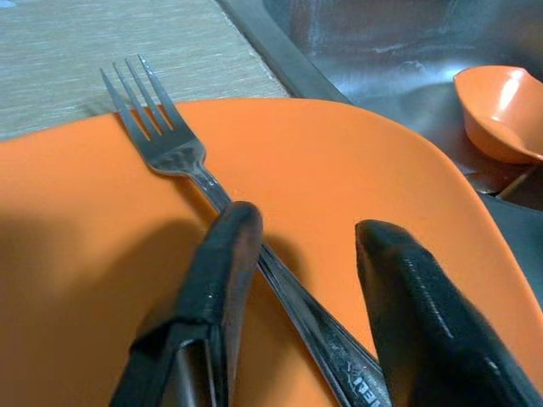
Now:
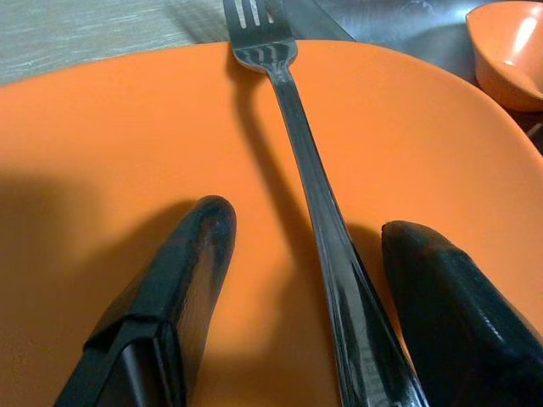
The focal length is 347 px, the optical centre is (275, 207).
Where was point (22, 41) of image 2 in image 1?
[66, 90]
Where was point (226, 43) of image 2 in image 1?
moved
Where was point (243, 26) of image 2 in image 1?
moved
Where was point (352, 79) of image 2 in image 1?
[339, 131]
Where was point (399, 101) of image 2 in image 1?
[378, 150]
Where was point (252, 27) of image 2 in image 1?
moved
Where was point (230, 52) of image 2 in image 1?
moved
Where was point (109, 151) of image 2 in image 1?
[134, 183]
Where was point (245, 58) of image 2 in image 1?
moved
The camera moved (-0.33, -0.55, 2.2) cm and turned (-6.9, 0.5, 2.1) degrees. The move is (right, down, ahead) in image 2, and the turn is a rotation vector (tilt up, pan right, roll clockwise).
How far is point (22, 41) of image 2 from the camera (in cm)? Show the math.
Match in image 1: (66, 90)
Lens distortion: small
With the camera's turn undone = (66, 90) rotated by (6.9, -0.5, -2.1) degrees = (46, 49)
Disparity in x = 46 - 22 = 24 px
Pixels from centre = 46 - 275 = -229 px
Depth = (focal length · move right - pixels from centre · move ahead) / disparity = (347 · (-0.33) - (-229) · 2.2) / 24 = (-114.51 - (-503.8)) / 24 = 389.29 / 24 = 16.2 cm
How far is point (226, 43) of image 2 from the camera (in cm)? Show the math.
Match in image 1: it moved, so can't triangulate
Depth ≈ 14.6 cm
